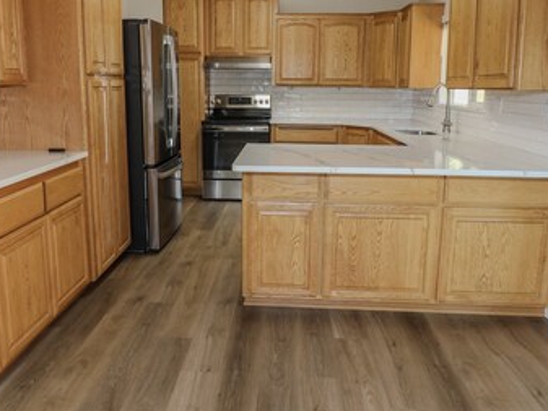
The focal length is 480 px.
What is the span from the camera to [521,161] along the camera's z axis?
278 centimetres

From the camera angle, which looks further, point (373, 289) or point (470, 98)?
point (470, 98)

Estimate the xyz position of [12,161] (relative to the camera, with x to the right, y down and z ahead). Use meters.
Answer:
(-1.39, -0.23, 2.44)

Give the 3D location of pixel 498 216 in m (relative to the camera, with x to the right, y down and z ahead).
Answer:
(1.22, 0.05, 2.75)

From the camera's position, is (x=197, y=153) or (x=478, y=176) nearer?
(x=478, y=176)

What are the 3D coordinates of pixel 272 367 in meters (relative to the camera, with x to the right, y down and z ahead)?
(-0.02, 0.76, 2.34)

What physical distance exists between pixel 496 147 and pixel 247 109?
3.02 m

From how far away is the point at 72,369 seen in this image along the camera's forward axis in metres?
2.26

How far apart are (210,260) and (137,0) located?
11.0ft

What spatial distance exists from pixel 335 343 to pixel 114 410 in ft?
3.74

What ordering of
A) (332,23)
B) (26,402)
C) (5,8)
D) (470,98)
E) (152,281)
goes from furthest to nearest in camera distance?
(332,23)
(470,98)
(152,281)
(5,8)
(26,402)

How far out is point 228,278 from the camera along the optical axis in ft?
11.0

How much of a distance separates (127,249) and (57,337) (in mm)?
1317

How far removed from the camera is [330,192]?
273cm

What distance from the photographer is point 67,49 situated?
272cm

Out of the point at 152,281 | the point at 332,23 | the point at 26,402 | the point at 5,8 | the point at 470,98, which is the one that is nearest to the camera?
the point at 26,402

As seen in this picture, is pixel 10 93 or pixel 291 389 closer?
pixel 291 389

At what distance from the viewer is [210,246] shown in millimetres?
4000

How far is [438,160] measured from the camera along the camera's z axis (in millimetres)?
2831

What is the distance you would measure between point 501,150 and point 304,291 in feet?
5.27

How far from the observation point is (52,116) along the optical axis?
9.28 ft

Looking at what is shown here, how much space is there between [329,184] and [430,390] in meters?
1.11

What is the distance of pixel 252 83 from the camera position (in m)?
5.68
